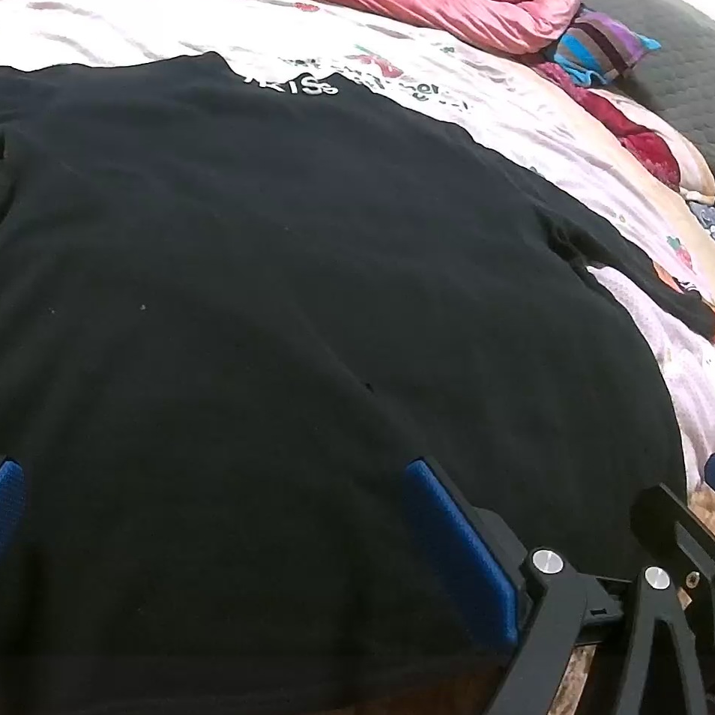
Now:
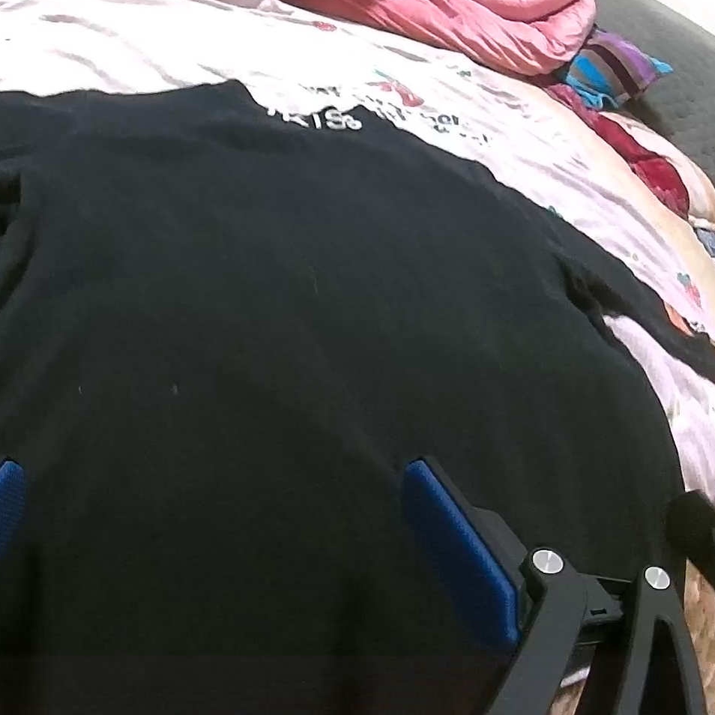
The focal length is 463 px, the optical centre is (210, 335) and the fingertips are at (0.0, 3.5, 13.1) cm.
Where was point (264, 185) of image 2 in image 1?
[239, 142]
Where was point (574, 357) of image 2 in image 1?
[557, 303]
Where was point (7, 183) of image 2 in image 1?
out of view
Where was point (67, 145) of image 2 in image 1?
[50, 111]
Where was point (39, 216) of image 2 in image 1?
[22, 169]
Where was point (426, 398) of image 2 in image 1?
[402, 331]
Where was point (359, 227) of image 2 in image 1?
[332, 178]
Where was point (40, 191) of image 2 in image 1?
[24, 148]
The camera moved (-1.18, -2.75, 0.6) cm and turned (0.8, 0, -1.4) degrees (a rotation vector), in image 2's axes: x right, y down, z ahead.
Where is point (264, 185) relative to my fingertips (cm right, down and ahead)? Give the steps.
In image 1: (239, 142)
Lens distortion: too large to triangulate
Estimated depth ~ 27.3 cm
Right of the camera ~ 3.4 cm
Down from the camera ~ -9.2 cm
Offset = (right, down, depth) - fingertips = (3.4, -9.2, 27.3) - (0.0, 3.5, 13.1) = (3.4, -12.7, 14.2) cm
Between the fingers? no
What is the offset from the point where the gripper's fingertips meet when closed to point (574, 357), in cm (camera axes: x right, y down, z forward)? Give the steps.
In image 1: (557, 303)
Lens distortion: too large to triangulate
Estimated depth ~ 22.0 cm
Right of the camera ~ 22.5 cm
Down from the camera ~ 1.3 cm
Offset = (right, down, depth) - fingertips = (22.5, 1.3, 22.0) - (0.0, 3.5, 13.1) = (22.5, -2.2, 8.9) cm
Between the fingers? no
